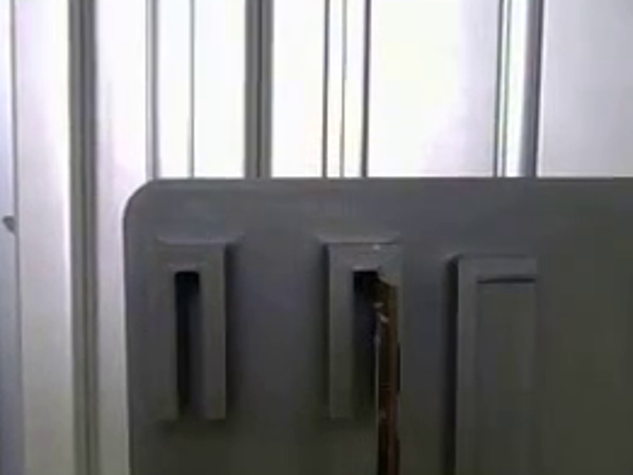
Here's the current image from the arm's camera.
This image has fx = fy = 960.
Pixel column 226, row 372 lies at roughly 21.2 cm from the camera.
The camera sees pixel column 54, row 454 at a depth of 21.9 cm.
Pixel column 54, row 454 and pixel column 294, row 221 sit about 7.8 cm from each other.
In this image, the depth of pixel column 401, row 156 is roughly 22.2 cm.
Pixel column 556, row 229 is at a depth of 21.5 cm.
